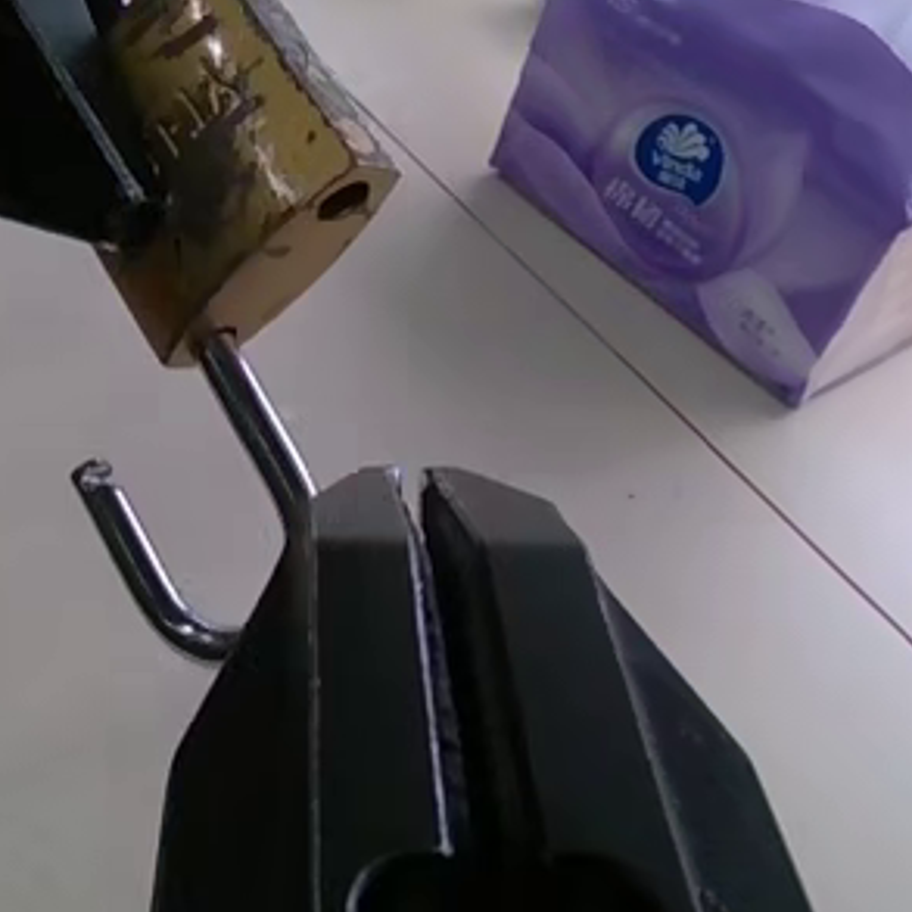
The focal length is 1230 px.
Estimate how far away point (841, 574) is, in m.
0.28
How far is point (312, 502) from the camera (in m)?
0.08
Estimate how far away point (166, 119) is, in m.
0.11
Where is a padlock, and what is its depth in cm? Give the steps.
Position in the image: (231, 150)
Edges: (108, 34), (304, 291)
Size in the image = sqrt((304 - 108)^2 + (291 - 34)^2) = 323 px
True size ≈ 3.0 cm
Distance = focal length * true size / size in the image = 1230 * 3.0 / 323 = 11.4 cm
